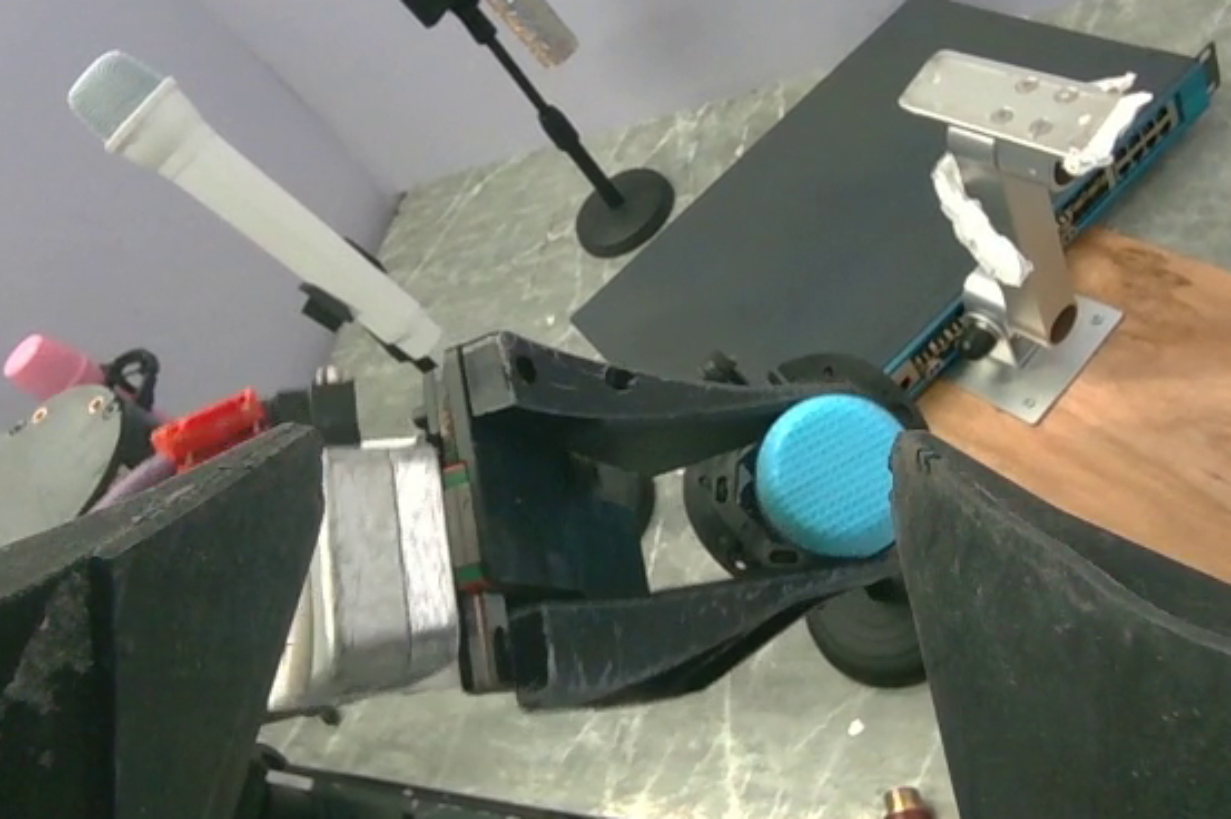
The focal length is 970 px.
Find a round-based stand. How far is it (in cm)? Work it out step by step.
Location: (611, 228)
Endpoints: (582, 247), (666, 180)
Apparent size = √((666 - 582)² + (247 - 180)²) = 107 px
True size ≈ 10.8 cm
Depth = focal length · true size / apparent size = 970 · 10.8 / 107 = 97.9 cm
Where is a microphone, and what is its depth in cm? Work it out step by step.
Location: (132, 105)
Endpoints: (83, 74), (438, 324)
Apparent size = √((438 - 83)² + (324 - 74)²) = 434 px
True size ≈ 22.9 cm
Depth = focal length · true size / apparent size = 970 · 22.9 / 434 = 51.2 cm
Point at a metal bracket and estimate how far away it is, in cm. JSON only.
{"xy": [1025, 116], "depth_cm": 44.0}
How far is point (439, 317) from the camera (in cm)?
107.0
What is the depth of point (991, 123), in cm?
44.8
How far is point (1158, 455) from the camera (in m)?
0.57
